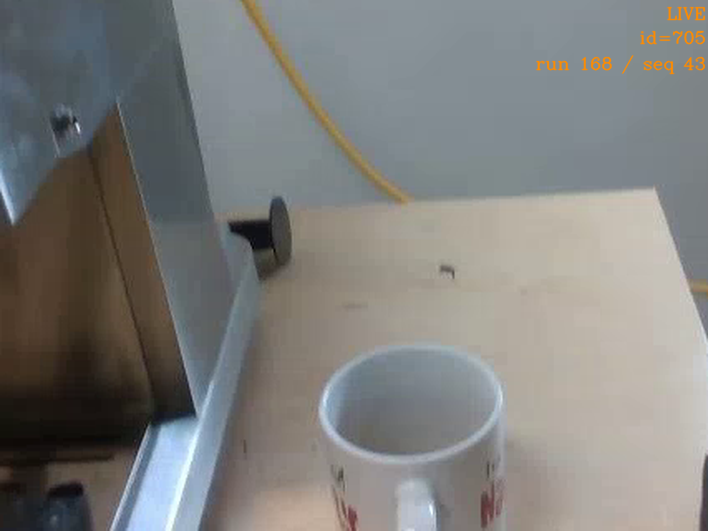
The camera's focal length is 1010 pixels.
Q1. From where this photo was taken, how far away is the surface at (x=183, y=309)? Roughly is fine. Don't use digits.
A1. fifty-one centimetres

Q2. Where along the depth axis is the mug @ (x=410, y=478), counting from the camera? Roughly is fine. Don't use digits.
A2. forty-one centimetres

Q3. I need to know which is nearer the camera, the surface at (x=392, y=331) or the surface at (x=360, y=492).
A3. the surface at (x=360, y=492)

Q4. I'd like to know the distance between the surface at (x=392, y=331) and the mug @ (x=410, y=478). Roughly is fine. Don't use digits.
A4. twenty-four centimetres

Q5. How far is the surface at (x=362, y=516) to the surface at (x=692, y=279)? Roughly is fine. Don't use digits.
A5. one hundred centimetres

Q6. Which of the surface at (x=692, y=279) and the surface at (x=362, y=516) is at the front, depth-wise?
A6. the surface at (x=362, y=516)

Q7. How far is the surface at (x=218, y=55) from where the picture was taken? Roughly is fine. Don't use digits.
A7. one hundred twenty-three centimetres

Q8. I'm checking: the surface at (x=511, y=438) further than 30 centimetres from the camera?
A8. yes

